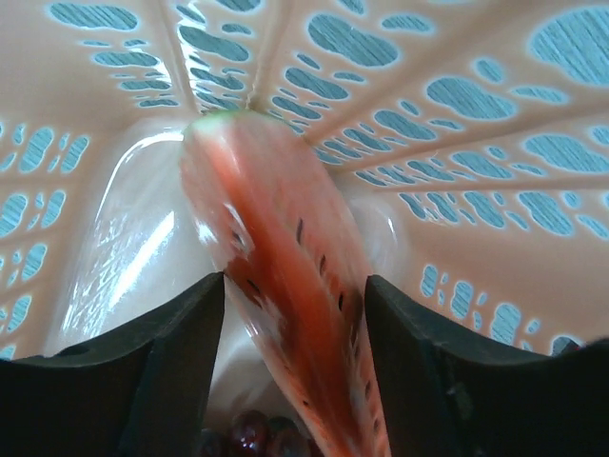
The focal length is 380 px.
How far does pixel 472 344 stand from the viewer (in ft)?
0.24

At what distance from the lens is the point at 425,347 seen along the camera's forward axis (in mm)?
75

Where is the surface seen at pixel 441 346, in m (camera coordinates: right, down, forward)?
(0.028, 0.022, 0.073)

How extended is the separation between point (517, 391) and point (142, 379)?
0.200ft

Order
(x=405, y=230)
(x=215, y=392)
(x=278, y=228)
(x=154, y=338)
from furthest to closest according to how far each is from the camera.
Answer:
(x=215, y=392) > (x=405, y=230) > (x=278, y=228) > (x=154, y=338)

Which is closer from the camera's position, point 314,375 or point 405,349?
point 405,349

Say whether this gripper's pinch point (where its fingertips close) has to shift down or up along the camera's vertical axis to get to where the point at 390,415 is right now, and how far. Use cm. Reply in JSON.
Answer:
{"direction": "down", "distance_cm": 3.2}

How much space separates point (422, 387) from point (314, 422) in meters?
0.06

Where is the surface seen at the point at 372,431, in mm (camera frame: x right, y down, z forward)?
(25, 68, 127)

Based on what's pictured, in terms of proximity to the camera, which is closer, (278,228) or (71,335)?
(278,228)

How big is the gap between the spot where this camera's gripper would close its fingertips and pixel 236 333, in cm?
5.9

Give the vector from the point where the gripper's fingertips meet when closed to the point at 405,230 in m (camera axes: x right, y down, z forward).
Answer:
(0.050, -0.019, 0.020)

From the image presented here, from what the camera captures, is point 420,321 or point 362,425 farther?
point 362,425

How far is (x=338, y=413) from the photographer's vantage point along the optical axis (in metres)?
0.12

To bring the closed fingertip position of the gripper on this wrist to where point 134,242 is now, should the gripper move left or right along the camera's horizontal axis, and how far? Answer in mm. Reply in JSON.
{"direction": "left", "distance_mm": 74}

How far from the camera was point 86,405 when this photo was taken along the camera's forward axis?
0.181 ft

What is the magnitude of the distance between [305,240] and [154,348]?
58 millimetres

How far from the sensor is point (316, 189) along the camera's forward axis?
0.13 metres

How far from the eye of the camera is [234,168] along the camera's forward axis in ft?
0.36

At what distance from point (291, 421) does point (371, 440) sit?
8.6 cm

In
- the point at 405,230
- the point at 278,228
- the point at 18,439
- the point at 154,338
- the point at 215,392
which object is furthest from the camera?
the point at 215,392

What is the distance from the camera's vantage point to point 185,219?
17.3 centimetres

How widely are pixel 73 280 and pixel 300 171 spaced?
4.71 inches

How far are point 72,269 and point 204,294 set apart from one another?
92 mm

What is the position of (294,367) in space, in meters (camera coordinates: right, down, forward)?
(-0.002, 0.044, 0.122)

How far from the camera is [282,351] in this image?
123 mm

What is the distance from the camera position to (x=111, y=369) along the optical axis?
0.188 feet
